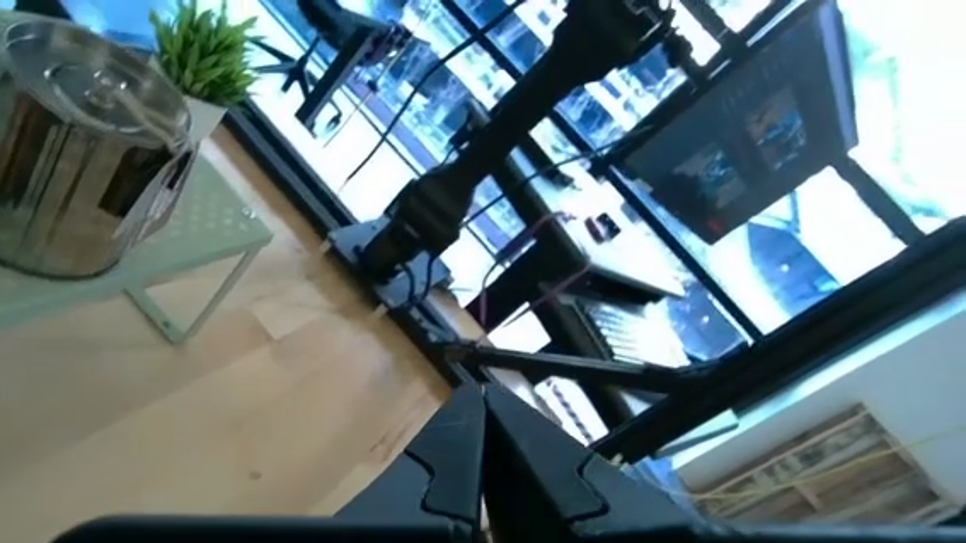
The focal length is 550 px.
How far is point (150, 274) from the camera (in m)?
0.307
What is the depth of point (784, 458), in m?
3.105
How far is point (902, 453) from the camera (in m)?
2.802
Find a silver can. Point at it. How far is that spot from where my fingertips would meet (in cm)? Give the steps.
Where the fingertips would meet: at (477, 408), depth ≈ 11.0 cm
Silver can: at (77, 155), depth ≈ 22.2 cm
Forward = object depth - fingertip depth = 22.2 - 11.0 = 11.2 cm
Right of the fingertips ≈ -15.2 cm
Down from the fingertips ≈ -8.3 cm
Distance = sqrt(forward^2 + right^2 + down^2) = sqrt(11.2^2 + (-15.2)^2 + (-8.3)^2) = 20.6 cm
